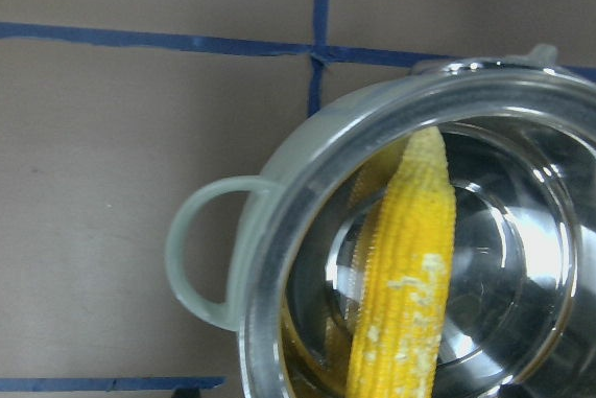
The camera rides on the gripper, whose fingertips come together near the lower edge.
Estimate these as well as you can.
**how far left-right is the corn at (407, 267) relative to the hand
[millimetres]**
Right 44 millimetres.

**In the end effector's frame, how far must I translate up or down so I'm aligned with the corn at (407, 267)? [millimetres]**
Up 20 millimetres.

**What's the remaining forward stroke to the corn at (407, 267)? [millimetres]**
115 millimetres.

